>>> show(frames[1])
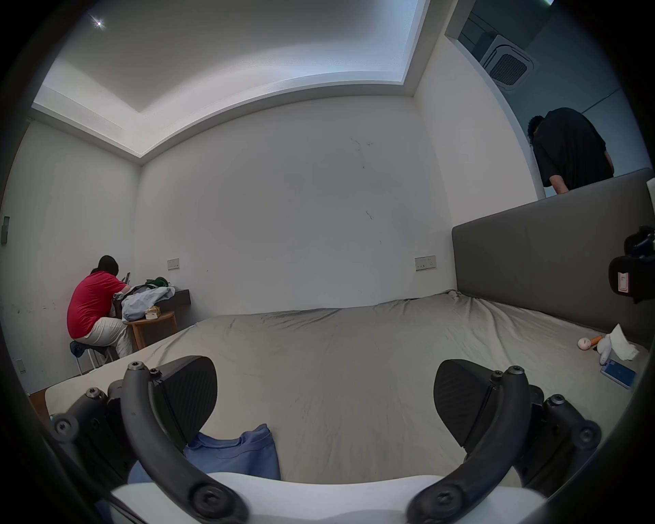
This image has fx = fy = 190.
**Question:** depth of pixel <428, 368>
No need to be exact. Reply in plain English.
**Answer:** The depth is 48 centimetres.

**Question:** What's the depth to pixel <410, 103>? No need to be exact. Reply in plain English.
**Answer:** Maybe 135 centimetres.

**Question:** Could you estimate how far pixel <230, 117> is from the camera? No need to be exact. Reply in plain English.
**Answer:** 141 centimetres.

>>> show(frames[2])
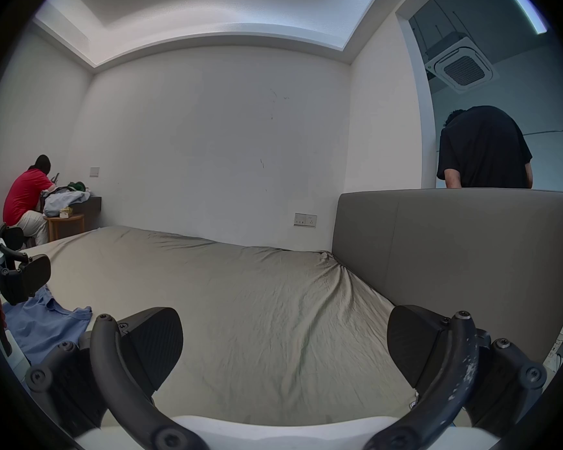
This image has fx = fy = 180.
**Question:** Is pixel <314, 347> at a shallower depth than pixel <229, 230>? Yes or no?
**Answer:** Yes

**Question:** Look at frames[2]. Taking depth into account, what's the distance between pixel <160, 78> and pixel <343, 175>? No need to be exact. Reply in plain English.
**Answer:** It comes to 202 centimetres.

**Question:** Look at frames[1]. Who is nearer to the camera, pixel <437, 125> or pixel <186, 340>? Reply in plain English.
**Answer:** Should be pixel <186, 340>.

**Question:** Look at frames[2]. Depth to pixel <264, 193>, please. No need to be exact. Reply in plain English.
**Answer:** Close to 140 centimetres.

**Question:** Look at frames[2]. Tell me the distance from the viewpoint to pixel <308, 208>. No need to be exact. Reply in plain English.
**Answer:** Maybe 145 centimetres.

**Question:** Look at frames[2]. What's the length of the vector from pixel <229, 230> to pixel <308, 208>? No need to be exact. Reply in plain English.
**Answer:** Best guess: 65 centimetres.

